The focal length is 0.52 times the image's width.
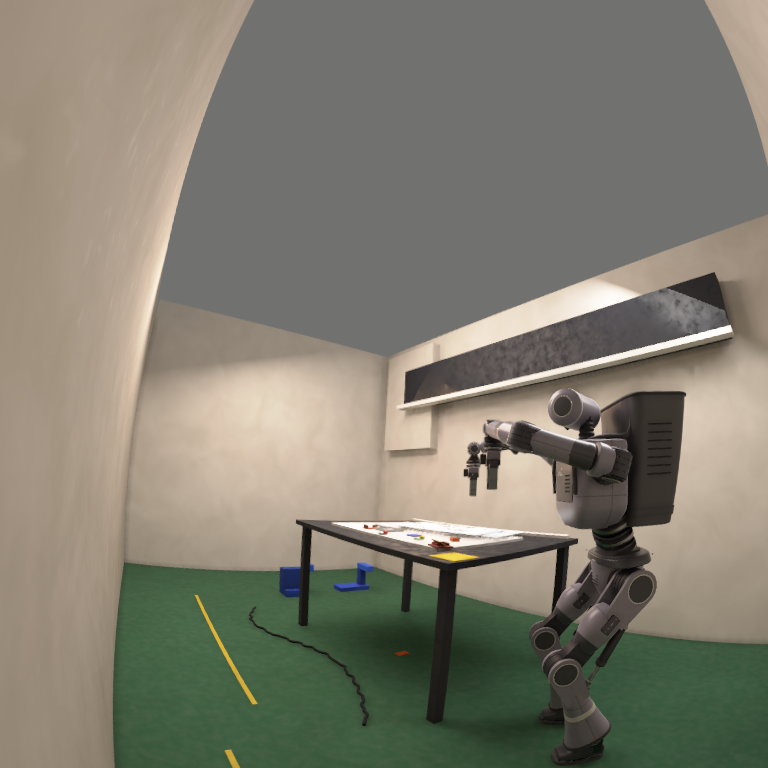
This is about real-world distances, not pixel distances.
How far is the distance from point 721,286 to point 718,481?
122.4 centimetres

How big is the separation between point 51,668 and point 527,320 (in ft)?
11.55

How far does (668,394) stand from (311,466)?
11.961 feet

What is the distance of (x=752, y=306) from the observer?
165.0cm

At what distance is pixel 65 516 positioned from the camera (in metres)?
0.52

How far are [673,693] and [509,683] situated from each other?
829 millimetres

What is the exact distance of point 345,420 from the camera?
451.5cm

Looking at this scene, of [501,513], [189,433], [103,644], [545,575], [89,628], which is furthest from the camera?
[189,433]

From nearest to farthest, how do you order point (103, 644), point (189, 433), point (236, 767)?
point (236, 767), point (103, 644), point (189, 433)

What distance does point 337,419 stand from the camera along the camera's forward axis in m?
4.46

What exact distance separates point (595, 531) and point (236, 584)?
118.33 inches

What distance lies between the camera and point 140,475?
314.7cm

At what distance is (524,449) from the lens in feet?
3.50

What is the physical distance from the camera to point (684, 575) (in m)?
1.73

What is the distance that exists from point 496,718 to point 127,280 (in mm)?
2059

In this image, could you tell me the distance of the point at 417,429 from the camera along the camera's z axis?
13.369ft

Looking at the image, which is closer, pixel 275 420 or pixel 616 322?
pixel 616 322

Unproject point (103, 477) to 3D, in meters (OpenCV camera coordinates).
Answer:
(-0.963, 0.321, 1.099)

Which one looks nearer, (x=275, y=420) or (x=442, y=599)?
(x=442, y=599)

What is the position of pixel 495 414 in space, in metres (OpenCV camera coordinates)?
(0.974, 0.266, 3.366)

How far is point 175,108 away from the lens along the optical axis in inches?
24.85

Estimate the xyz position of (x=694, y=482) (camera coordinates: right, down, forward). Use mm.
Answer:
(1889, 599, 1844)

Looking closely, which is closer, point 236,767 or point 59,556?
point 59,556
